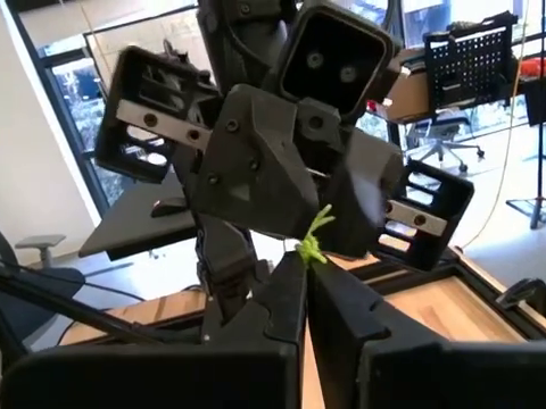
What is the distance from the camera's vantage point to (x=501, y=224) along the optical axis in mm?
2281

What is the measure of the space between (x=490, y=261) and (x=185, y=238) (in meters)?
1.745

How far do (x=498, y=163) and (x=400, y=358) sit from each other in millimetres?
3580

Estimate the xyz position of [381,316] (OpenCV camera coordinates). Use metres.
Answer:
(0.020, 0.020, 0.067)

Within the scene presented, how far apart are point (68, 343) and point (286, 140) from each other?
704 millimetres

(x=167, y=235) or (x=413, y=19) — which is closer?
(x=167, y=235)

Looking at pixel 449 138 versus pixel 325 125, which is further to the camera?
pixel 449 138

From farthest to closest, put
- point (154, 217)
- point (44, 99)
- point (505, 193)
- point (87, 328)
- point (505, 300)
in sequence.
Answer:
1. point (44, 99)
2. point (505, 193)
3. point (154, 217)
4. point (87, 328)
5. point (505, 300)

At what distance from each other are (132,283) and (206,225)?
2.345 meters

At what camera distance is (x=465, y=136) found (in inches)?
128.24

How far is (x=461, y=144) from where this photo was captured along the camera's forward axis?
3.207 metres

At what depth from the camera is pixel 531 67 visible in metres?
2.098

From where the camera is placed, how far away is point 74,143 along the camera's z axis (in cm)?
333.6

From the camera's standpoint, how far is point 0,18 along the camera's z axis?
2799 mm

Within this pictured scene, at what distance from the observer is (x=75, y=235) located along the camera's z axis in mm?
3350

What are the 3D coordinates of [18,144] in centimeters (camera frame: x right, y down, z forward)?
(-211.4, -49.7, 304.4)

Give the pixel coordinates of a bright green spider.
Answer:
[312,244]

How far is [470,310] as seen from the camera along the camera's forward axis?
0.528 meters
